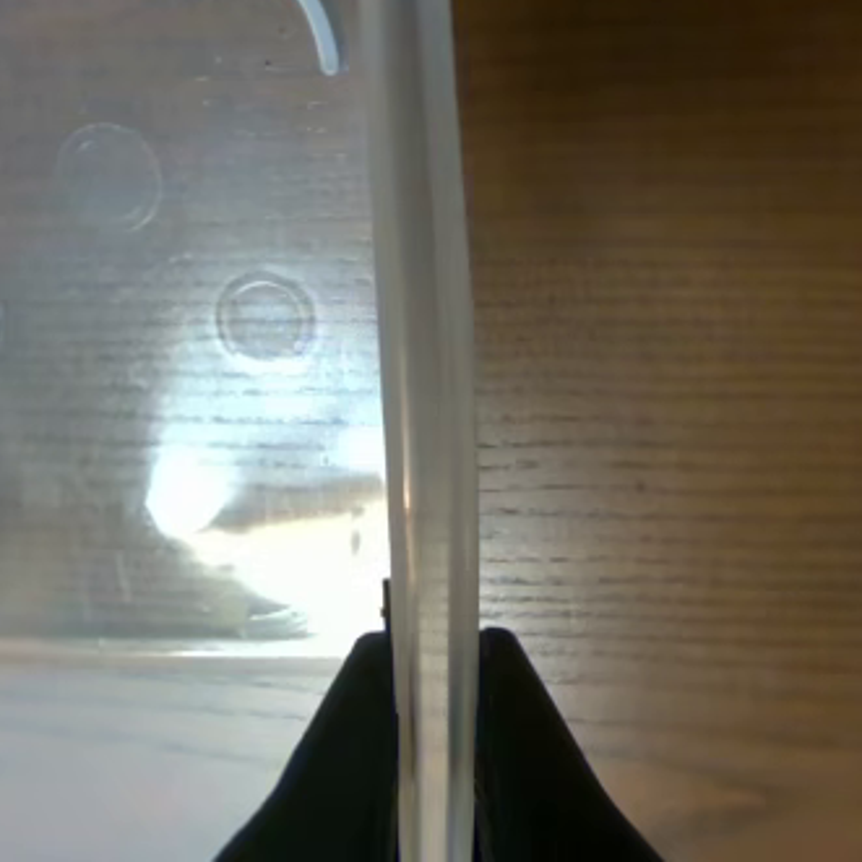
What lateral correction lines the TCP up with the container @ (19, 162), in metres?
0.078 m to the left
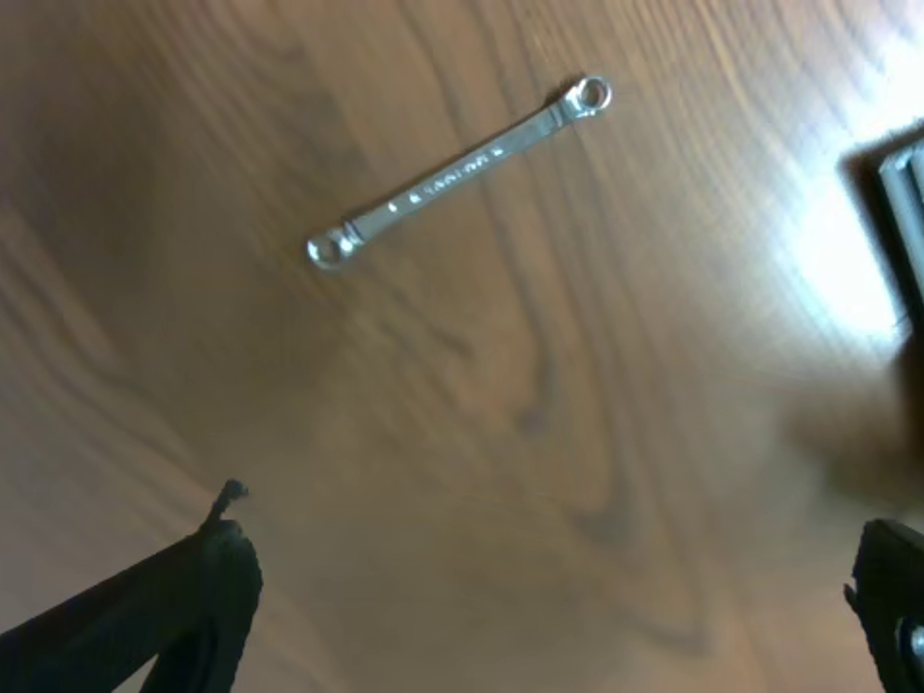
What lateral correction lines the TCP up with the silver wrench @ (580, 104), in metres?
0.012 m to the right
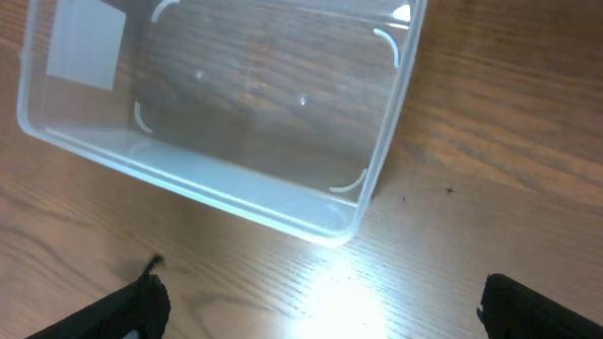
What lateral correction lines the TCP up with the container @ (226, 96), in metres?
0.098 m to the left
